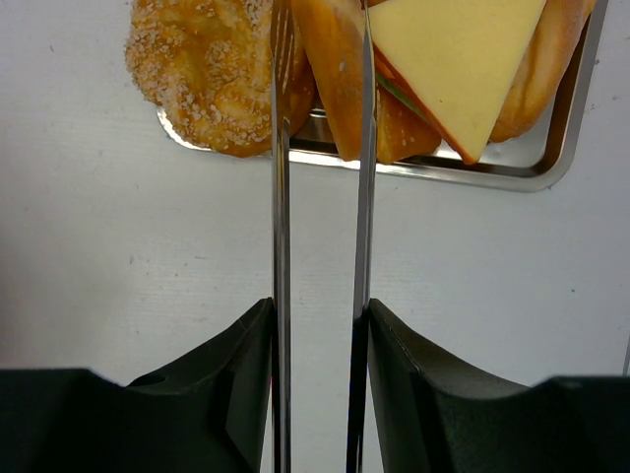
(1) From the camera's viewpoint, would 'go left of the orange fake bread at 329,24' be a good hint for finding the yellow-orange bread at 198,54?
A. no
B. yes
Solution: B
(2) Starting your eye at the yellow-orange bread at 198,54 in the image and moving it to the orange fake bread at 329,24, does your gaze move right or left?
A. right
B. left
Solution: A
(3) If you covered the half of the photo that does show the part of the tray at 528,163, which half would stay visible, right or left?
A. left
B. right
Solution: A
